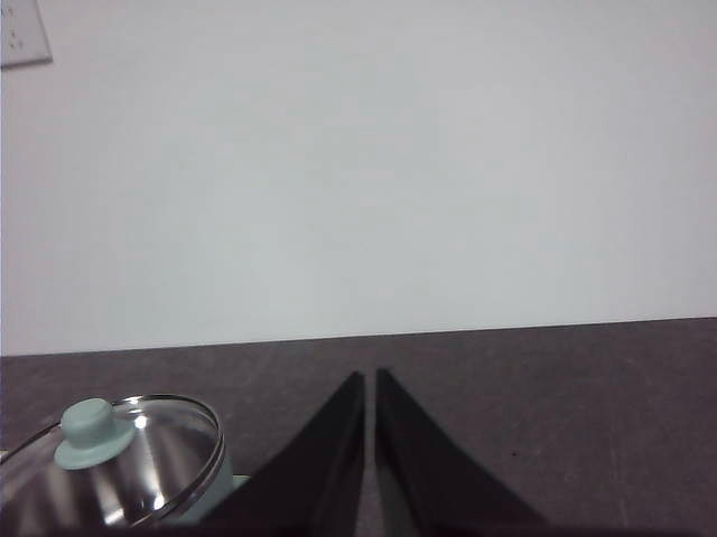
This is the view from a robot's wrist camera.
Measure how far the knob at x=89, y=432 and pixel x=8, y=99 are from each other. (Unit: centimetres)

around 64.8cm

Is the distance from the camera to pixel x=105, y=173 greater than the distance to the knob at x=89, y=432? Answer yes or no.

yes

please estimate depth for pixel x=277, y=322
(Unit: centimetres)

around 82.3cm

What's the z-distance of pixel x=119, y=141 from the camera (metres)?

around 0.744m

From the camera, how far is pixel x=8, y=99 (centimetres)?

around 73.7cm

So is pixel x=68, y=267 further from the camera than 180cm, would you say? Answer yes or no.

no

